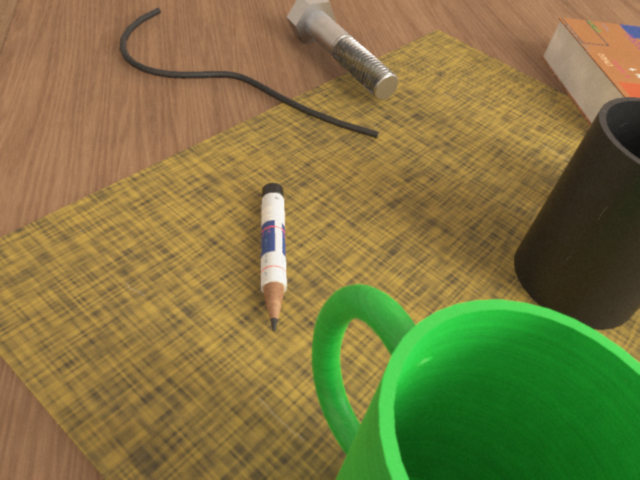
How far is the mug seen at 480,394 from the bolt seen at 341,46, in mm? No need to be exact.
Around 297 millimeters.
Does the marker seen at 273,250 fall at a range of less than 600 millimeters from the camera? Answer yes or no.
Yes.
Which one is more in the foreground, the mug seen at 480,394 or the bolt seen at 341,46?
Should be the mug.
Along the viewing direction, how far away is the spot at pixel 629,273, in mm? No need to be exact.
I'd say 249 millimeters.
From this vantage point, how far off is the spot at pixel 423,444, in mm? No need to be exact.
That's 190 millimeters.
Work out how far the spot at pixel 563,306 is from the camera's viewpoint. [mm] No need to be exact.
Estimated at 275 millimeters.
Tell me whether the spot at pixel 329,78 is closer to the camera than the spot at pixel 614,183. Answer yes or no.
No.
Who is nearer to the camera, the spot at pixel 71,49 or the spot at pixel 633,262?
The spot at pixel 633,262 is nearer the lens.
